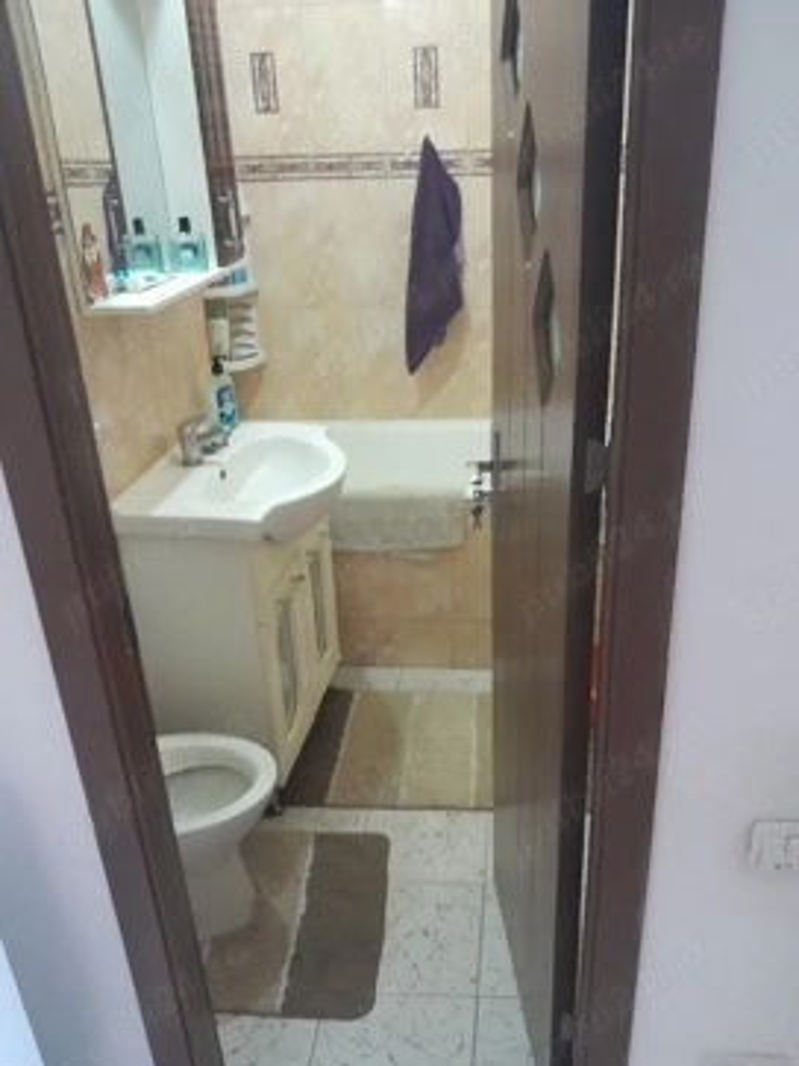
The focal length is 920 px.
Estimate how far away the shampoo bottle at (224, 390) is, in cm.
245.3
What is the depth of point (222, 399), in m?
2.430
